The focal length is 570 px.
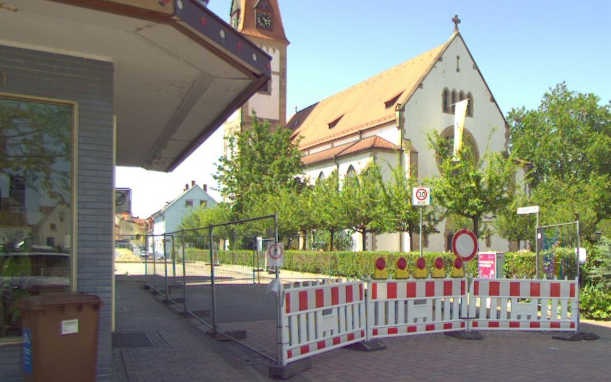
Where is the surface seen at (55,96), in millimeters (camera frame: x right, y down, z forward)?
(-2237, -802, 5394)

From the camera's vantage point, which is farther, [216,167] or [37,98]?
[216,167]

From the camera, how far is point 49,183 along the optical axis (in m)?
12.5

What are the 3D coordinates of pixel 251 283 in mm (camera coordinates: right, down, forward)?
(-2170, 3606, 22878)

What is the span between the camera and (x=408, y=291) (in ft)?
30.6

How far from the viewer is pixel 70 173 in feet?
17.8

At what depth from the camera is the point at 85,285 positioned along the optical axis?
5.40 metres

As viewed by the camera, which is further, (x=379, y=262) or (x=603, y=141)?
(x=603, y=141)

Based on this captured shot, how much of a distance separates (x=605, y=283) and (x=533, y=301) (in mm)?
2034

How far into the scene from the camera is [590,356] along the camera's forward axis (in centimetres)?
745

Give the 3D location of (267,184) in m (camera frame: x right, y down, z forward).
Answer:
(-2.84, -0.41, 43.76)

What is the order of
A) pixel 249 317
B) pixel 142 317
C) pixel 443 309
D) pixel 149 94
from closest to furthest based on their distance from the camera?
pixel 149 94 → pixel 142 317 → pixel 249 317 → pixel 443 309

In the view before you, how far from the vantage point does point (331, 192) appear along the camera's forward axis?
985 inches

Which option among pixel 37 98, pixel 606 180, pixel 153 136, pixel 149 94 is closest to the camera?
pixel 37 98

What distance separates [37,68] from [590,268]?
515 inches

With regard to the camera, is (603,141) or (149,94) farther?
(603,141)

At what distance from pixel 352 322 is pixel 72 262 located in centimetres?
449

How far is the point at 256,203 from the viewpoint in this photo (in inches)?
1646

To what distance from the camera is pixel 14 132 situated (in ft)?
30.1

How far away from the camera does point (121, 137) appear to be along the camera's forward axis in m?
9.91

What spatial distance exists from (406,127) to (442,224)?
8.31 metres

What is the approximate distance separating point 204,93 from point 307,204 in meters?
22.0

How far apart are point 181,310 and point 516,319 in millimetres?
7611
